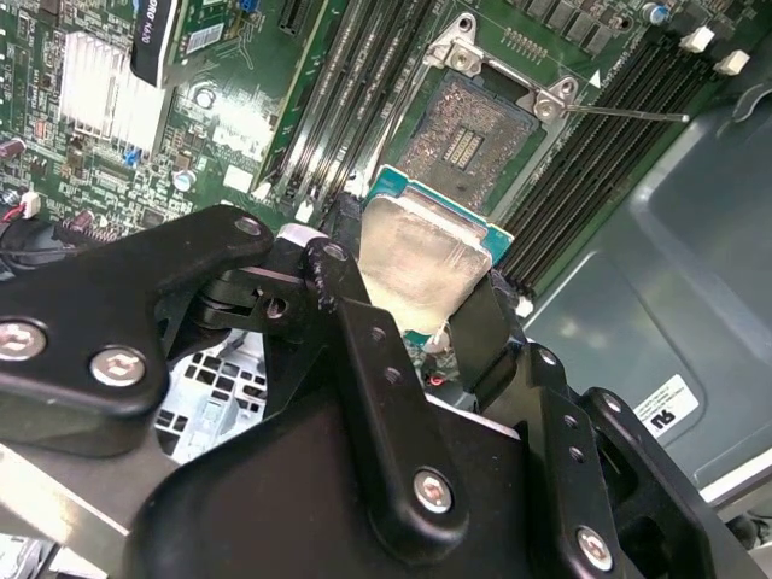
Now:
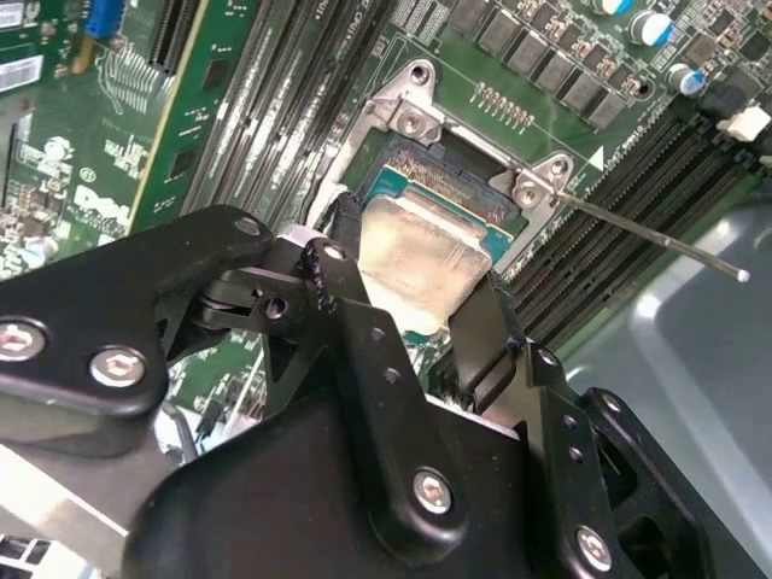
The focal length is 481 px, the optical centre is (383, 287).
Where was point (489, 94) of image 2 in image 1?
[514, 36]
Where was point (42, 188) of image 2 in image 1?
[190, 131]
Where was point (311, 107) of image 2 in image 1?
[388, 54]
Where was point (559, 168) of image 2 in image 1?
[567, 88]
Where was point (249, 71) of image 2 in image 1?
[345, 31]
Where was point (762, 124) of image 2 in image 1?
[709, 38]
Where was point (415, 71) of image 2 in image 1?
[462, 22]
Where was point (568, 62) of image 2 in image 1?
[570, 6]
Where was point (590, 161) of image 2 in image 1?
[590, 81]
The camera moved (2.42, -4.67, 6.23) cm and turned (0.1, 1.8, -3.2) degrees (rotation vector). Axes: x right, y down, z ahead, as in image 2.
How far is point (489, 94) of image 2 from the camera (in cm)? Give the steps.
In image 1: (514, 36)
Lens distortion: small
Without the rotation = (514, 36) rotated by (-0.1, -1.8, 3.2) degrees = (511, 46)
Parallax in y = 46 - 94 = -48 px
Pixels from centre = 46 - 287 = -241 px
Depth = (focal length * move down - pixels from centre * move ahead) / parallax = (481 * (-4.67) - (-241) * 6.23) / (-48) = (-2246.27 - (-1501.43)) / (-48) = -744.84 / (-48) = 15.5 cm
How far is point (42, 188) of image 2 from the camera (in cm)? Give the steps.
In image 1: (190, 131)
Lens distortion: small
Without the rotation = (190, 131) rotated by (-0.1, -1.8, 3.2) degrees = (182, 119)
Parallax in x = 182 - 42 = 140 px
Pixels from centre = 182 - 383 = -201 px
Depth = (focal length * move right - pixels from centre * move ahead) / parallax = (481 * 2.42 - (-201) * 6.23) / 140 = (1164.02 - (-1252.23)) / 140 = 2416.25 / 140 = 17.3 cm
